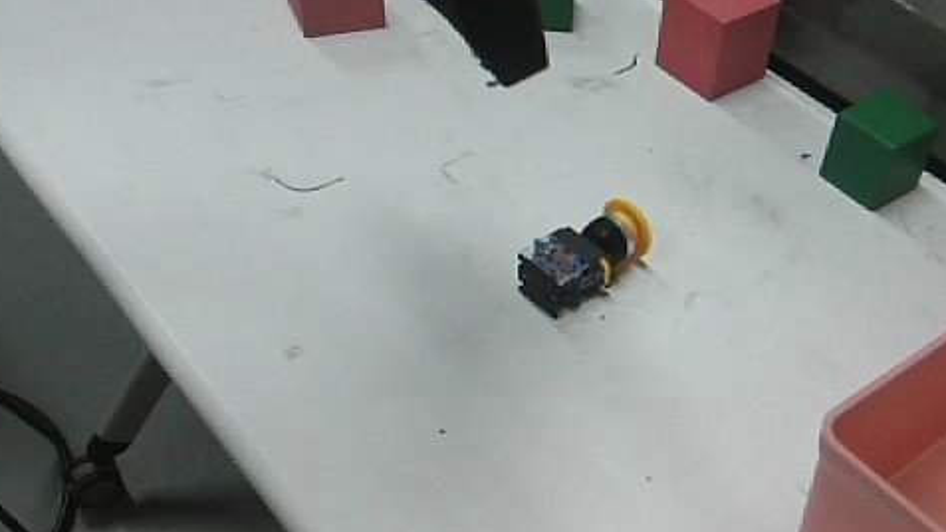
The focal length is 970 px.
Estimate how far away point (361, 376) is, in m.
0.517
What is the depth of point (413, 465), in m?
0.484
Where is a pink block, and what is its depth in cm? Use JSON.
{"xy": [720, 16], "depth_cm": 66.9}
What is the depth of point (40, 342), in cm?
144.1
